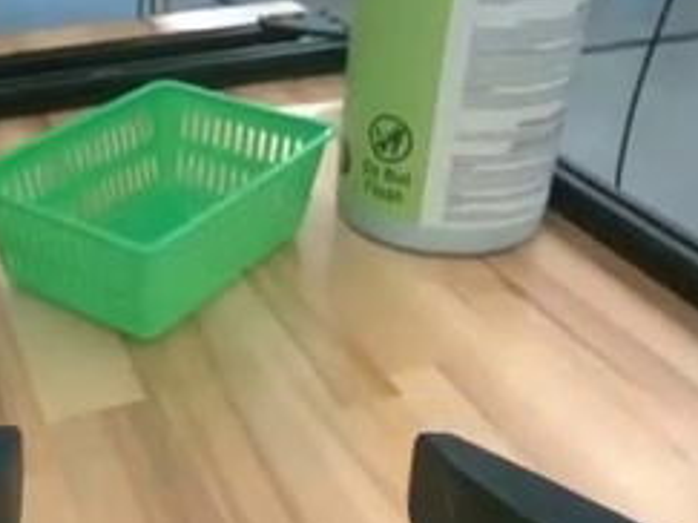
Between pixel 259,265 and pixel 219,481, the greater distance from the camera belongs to pixel 259,265.
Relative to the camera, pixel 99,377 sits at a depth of 368 millimetres.
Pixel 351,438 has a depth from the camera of 355 millimetres.
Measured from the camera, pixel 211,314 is 414 millimetres away.
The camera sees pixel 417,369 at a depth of 397 millimetres.
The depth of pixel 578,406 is 387 millimetres.
